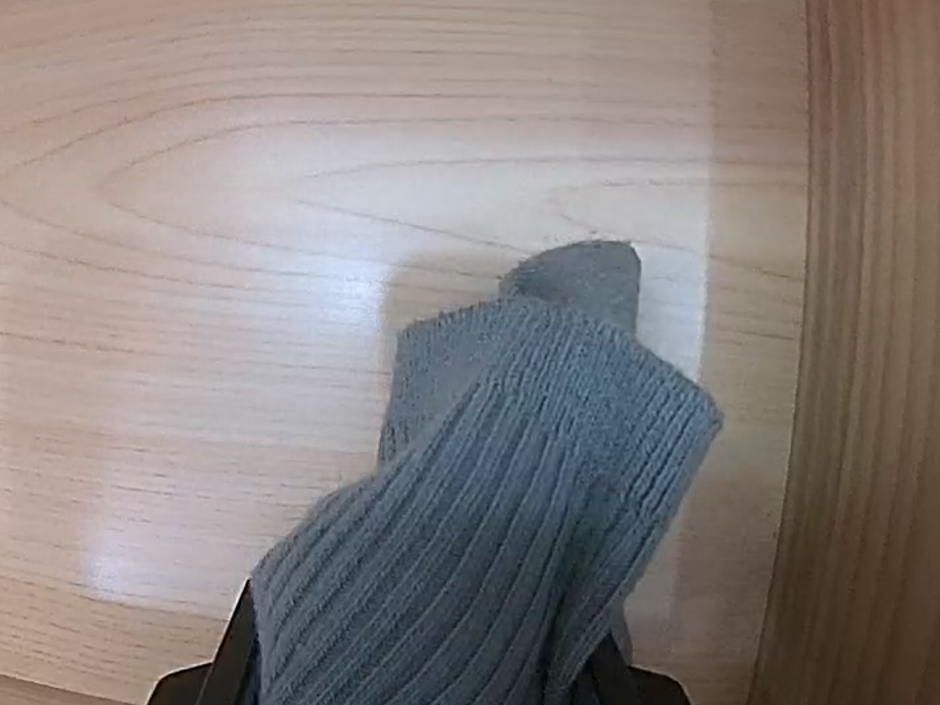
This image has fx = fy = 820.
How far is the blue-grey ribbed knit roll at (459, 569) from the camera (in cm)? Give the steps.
Physical span ≈ 4.0 cm
Opposite edges: (314, 508), (605, 631)
Span in the image = √((605 − 314)² + (631 − 508)²) = 316 px
Distance = focal length × physical span / span in the image = 820 × 4.0 / 316 = 10.4 cm
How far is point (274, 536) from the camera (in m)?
0.164
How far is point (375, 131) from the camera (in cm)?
15.6
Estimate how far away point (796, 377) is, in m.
0.152
